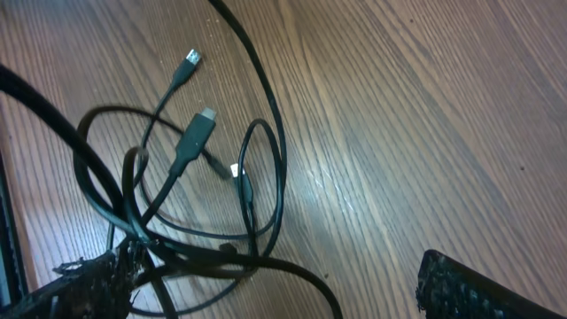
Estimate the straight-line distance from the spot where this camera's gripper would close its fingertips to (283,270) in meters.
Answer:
0.201

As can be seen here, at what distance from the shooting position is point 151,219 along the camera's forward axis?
0.983ft

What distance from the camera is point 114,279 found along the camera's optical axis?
8.0 cm

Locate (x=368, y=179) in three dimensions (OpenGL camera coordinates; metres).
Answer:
(0.088, -0.022, -0.291)

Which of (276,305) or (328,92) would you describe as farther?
(328,92)

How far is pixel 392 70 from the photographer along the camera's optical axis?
309 mm

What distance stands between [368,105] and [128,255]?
0.889 feet

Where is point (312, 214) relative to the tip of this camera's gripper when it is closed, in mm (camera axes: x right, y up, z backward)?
(32, -22, -194)

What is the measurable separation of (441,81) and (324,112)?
12.8cm

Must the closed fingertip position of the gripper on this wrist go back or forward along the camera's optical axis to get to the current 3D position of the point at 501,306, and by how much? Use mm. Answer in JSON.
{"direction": "back", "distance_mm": 33}

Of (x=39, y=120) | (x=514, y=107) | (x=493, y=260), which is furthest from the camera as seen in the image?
(x=39, y=120)

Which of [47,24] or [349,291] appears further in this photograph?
[47,24]

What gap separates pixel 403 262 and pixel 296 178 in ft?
0.431

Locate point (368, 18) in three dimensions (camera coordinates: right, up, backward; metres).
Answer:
(0.099, 0.157, -0.321)

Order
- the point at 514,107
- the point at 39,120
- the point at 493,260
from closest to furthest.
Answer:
the point at 493,260 → the point at 514,107 → the point at 39,120

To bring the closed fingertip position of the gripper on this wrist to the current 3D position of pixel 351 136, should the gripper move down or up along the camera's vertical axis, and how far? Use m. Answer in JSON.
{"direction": "up", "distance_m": 0.057}

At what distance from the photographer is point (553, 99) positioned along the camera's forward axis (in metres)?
0.292

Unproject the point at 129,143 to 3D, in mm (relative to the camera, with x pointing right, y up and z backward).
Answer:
(-166, 15, -315)

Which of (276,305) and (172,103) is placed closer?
(276,305)

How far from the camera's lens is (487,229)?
0.276m

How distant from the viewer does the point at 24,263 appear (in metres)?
0.301

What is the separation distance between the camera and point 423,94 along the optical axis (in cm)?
30.2

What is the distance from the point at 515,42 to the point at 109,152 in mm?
456

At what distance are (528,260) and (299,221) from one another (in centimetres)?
21.9

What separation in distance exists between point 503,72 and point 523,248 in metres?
0.179

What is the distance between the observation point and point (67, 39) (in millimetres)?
343

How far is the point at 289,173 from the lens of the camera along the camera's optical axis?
0.977 feet
